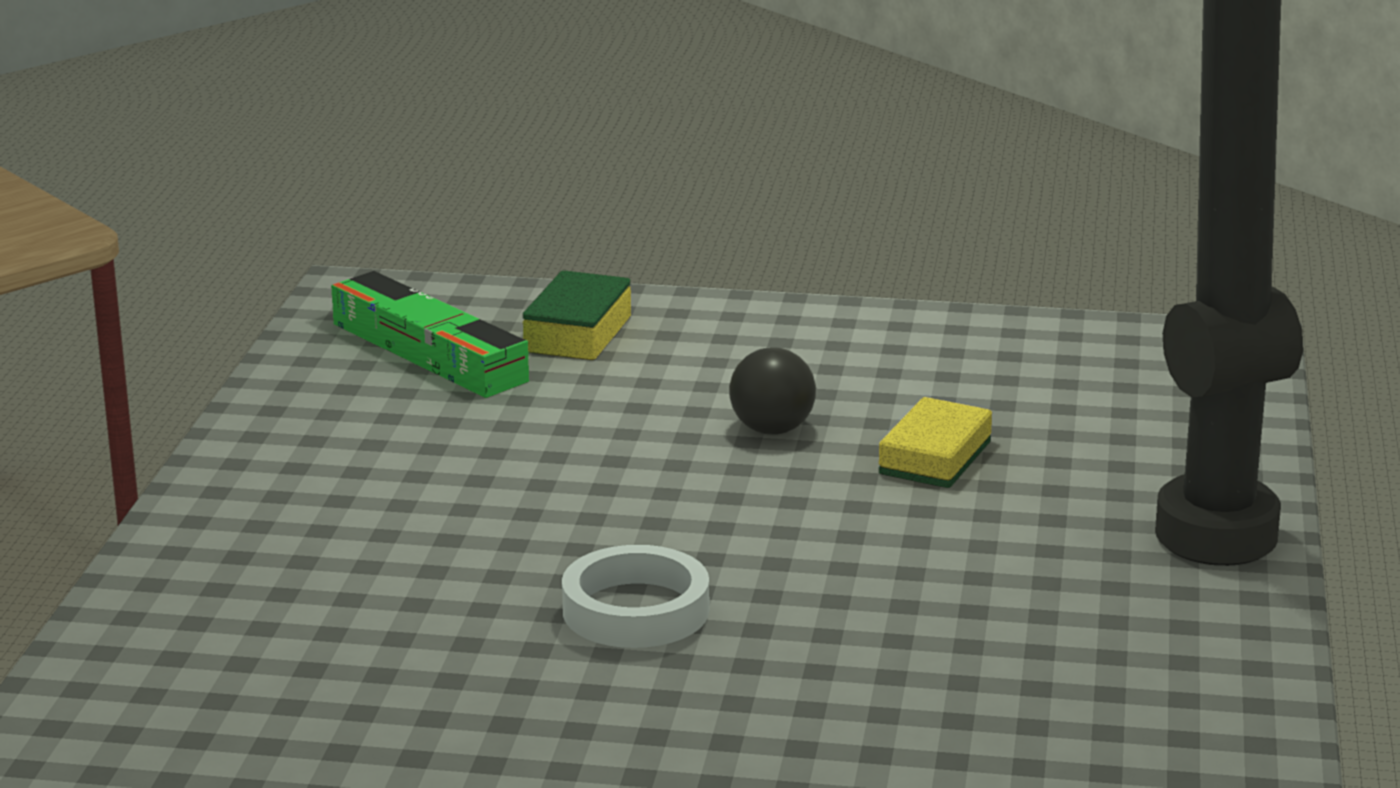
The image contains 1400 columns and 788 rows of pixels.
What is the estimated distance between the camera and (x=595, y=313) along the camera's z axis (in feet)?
7.417

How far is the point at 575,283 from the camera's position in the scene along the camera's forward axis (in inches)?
91.24

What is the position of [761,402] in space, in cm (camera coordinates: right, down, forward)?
(4.6, 0.6, 209.9)

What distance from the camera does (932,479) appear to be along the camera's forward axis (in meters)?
2.056

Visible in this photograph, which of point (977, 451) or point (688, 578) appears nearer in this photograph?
point (688, 578)

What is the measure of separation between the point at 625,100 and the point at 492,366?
2.876 meters

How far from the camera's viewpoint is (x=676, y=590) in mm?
1915

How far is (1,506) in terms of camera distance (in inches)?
141.64

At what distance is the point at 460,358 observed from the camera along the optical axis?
2.207 m

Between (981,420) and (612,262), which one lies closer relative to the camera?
(981,420)

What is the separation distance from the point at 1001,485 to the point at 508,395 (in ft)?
1.335

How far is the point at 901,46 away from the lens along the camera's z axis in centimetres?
524.3

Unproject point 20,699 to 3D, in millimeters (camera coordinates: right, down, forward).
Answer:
(-437, 196, 1791)

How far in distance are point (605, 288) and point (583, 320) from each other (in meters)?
0.067

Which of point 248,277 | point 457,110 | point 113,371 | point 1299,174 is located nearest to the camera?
point 113,371

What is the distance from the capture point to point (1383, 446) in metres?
3.735

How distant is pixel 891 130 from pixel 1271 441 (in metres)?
2.796
